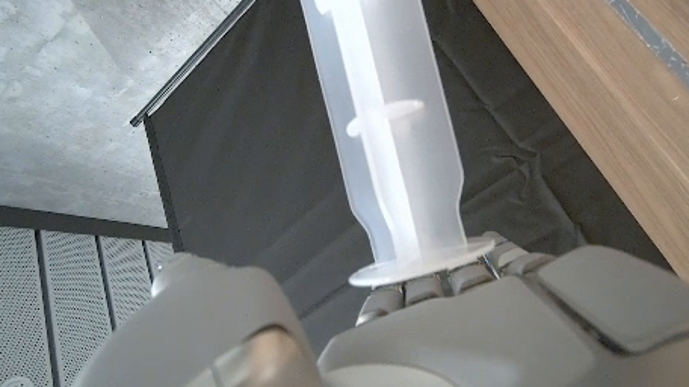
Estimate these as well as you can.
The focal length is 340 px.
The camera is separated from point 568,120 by 49.9 cm.
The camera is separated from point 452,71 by 63.5 cm.
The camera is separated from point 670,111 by 29.0 cm.
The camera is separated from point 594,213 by 47.2 cm.
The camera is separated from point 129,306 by 143.2 cm.
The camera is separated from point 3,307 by 114.3 cm.
